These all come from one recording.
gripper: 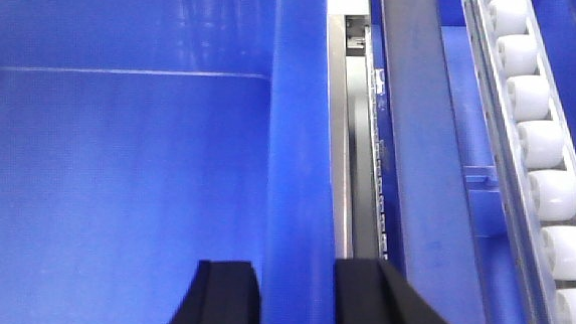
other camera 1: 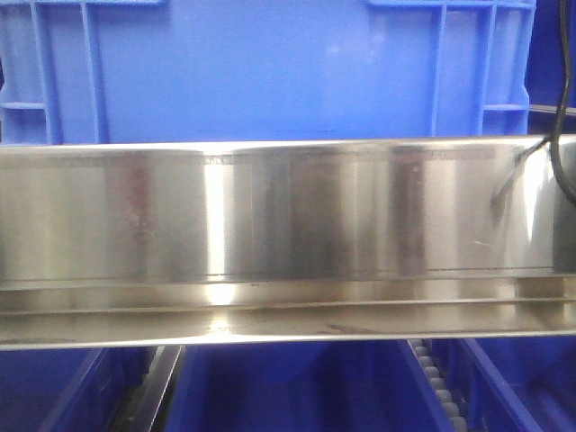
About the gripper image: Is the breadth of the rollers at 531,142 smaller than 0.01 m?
No
